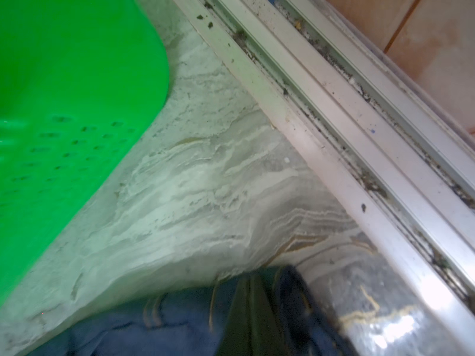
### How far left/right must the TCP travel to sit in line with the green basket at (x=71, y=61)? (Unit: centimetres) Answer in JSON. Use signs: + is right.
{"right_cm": -5.1}

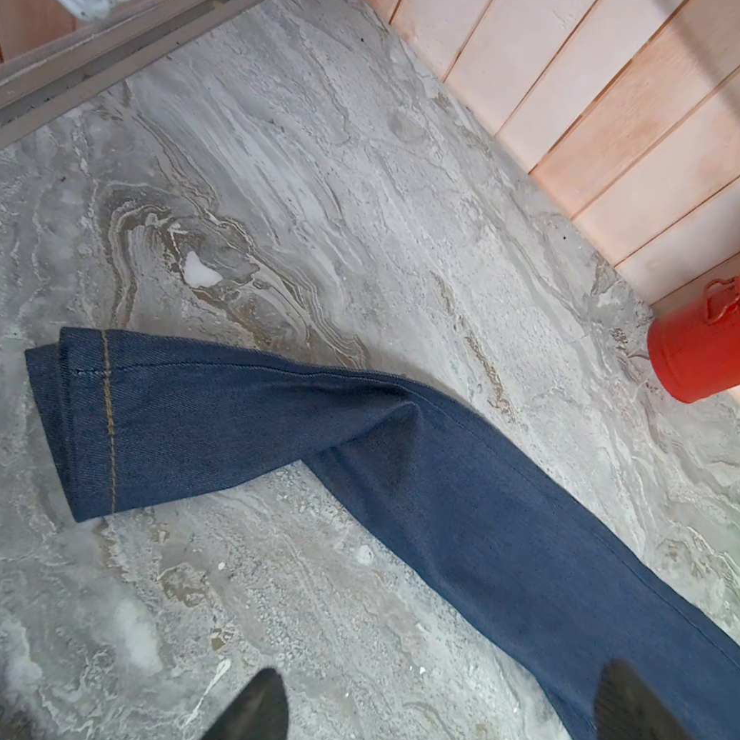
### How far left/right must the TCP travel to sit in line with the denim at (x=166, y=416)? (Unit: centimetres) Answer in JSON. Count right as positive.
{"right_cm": -13.1}

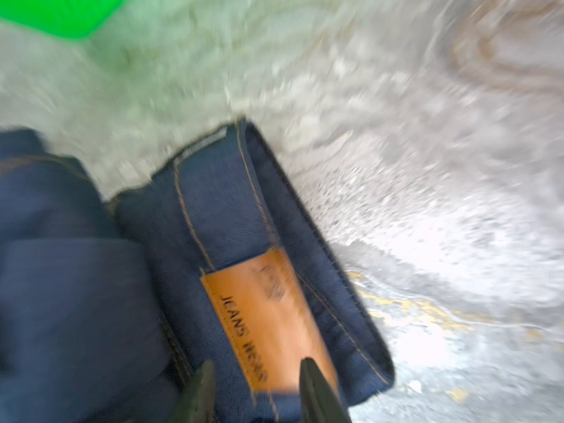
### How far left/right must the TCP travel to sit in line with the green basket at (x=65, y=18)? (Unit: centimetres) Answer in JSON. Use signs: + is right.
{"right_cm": -10.9}

